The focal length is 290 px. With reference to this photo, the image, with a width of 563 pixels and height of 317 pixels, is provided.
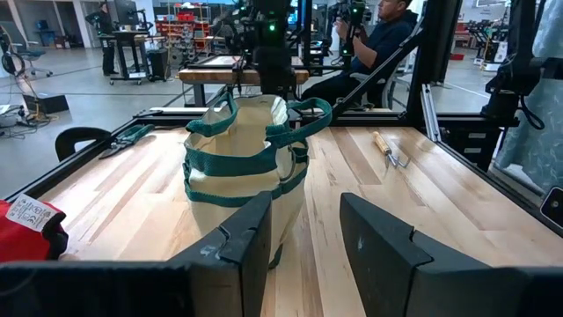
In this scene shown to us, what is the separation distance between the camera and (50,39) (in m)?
4.614

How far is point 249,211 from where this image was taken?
0.086 meters

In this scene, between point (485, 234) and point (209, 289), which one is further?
point (485, 234)

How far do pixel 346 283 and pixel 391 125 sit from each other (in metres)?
0.567

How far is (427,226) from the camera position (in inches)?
14.81

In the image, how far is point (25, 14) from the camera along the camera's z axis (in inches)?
171.96

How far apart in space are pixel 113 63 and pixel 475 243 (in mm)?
5643

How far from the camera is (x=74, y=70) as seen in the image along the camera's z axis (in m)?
4.894

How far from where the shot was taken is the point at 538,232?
1.191 ft

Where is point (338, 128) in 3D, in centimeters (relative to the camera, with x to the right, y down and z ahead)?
(14.4, -8.5, 74.7)

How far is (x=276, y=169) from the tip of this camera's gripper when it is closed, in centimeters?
14.1

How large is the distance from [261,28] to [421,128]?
19.40 inches

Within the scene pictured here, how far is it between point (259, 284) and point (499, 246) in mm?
380

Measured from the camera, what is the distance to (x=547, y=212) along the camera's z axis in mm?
395

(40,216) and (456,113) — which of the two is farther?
(456,113)

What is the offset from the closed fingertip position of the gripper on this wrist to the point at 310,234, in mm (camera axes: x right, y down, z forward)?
(25, 75, 252)

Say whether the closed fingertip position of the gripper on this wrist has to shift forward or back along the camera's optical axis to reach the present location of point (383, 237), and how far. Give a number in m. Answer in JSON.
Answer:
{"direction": "back", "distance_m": 0.039}

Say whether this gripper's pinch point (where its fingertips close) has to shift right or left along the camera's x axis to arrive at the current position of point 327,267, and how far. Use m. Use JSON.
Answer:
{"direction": "right", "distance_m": 0.039}

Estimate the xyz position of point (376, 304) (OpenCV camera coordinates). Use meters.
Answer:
(0.025, 0.039, 0.077)

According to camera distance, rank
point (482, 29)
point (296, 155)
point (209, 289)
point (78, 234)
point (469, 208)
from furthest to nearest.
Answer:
point (482, 29), point (469, 208), point (78, 234), point (296, 155), point (209, 289)

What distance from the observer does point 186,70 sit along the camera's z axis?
5.749 feet

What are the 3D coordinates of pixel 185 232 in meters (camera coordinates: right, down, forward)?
(-0.126, 0.092, 0.366)

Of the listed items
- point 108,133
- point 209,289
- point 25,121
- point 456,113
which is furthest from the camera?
point 25,121

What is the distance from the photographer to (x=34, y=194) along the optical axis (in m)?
0.425

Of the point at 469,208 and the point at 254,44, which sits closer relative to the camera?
the point at 469,208

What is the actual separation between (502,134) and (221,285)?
3.222 ft

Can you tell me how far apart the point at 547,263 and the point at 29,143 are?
3801 millimetres
